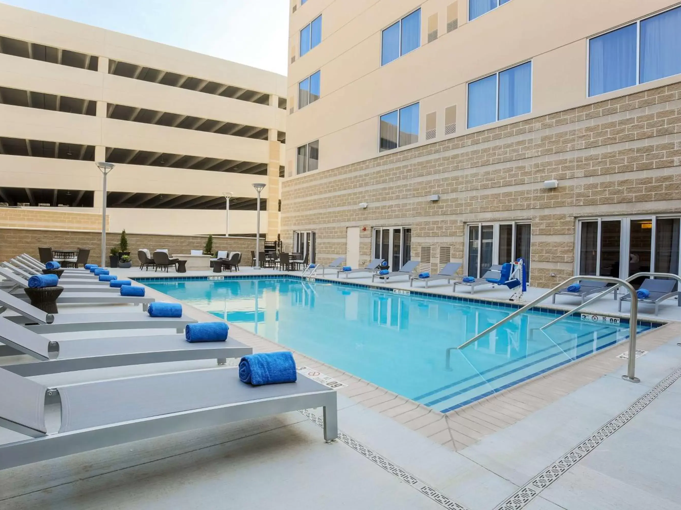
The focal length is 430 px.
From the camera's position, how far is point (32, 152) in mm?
23065

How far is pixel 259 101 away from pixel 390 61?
45.4 feet

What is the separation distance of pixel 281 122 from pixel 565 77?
723 inches

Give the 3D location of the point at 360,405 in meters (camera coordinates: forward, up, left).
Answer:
(3.19, -1.12, -0.14)

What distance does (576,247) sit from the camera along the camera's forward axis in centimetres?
1058

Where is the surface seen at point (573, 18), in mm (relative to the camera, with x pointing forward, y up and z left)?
(10597, 5733, -5617)

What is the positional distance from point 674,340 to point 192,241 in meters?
18.4

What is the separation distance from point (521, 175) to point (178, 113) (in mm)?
18554

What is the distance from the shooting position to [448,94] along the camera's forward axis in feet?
44.4

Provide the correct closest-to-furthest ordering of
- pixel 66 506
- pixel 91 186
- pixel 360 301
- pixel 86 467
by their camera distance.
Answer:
pixel 66 506, pixel 86 467, pixel 360 301, pixel 91 186

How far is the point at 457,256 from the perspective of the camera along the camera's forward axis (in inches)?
518

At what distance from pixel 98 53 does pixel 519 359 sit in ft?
78.7

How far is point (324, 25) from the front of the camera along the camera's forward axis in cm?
1925

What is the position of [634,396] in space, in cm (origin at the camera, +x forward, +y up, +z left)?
(350, -113, -233)

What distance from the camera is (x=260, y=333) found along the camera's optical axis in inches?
257

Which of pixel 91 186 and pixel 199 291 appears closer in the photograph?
pixel 199 291

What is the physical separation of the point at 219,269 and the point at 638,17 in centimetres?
1407

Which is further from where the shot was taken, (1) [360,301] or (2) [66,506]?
(1) [360,301]

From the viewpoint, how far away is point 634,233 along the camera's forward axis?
9.68m

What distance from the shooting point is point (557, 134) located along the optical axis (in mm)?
10861

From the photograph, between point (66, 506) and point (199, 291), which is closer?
point (66, 506)

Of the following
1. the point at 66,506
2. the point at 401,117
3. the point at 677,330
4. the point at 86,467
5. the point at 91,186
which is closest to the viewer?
the point at 66,506

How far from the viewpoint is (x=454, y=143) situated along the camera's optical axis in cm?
1337
